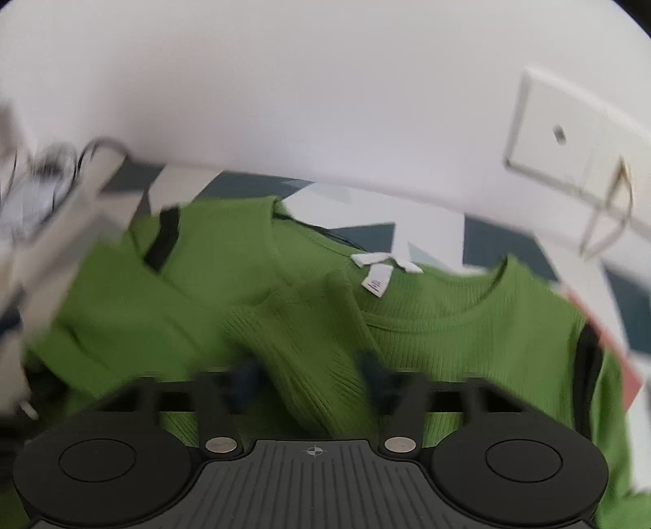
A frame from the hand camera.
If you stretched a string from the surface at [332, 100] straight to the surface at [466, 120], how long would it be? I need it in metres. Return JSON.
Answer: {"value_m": 0.120}
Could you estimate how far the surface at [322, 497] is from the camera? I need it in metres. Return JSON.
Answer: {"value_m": 0.042}
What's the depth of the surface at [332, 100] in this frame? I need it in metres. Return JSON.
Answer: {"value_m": 0.241}
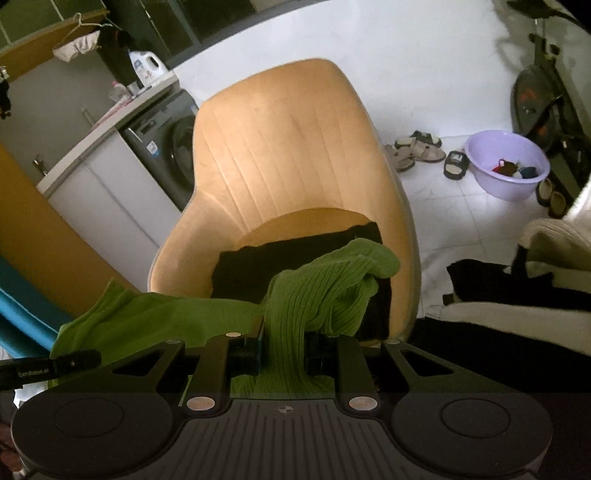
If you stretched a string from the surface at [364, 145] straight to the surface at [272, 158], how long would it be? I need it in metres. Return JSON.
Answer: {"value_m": 0.235}
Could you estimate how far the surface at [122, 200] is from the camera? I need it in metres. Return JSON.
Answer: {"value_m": 1.099}
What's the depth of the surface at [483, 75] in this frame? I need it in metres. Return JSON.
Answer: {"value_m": 0.921}
